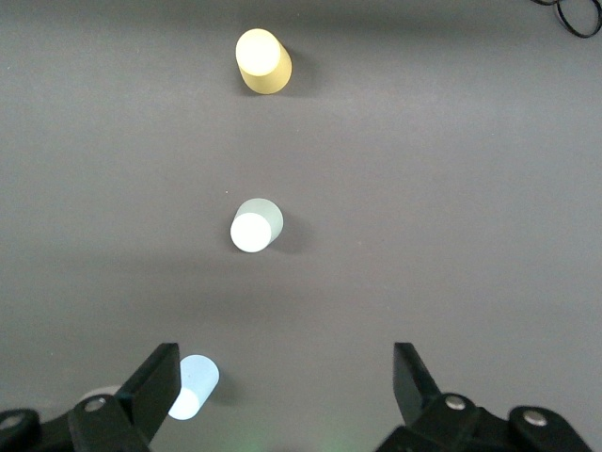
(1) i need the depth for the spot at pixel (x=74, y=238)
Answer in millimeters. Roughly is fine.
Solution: Approx. 602 mm.
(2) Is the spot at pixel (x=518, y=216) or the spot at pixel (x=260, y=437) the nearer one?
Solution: The spot at pixel (x=518, y=216).
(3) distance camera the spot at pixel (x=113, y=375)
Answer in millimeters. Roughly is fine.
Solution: Approx. 651 mm.
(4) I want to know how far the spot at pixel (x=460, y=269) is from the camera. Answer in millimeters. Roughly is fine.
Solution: Approx. 593 mm.
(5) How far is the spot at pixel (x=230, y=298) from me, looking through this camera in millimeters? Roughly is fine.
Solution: Approx. 615 mm.
